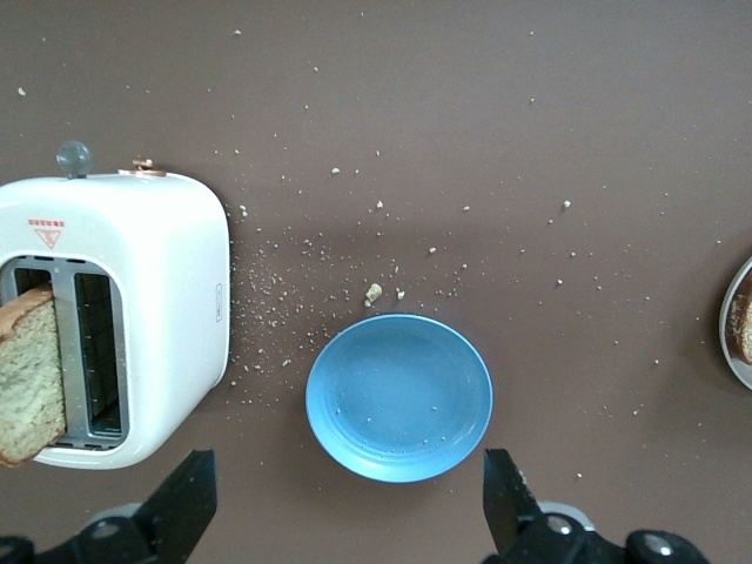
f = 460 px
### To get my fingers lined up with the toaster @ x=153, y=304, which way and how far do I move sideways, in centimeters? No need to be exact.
15 cm left, approximately.

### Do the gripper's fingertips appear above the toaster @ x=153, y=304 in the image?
No.

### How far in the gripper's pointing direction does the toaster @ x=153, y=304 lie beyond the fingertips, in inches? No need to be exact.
6 in ahead.

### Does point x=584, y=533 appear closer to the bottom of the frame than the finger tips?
Yes.

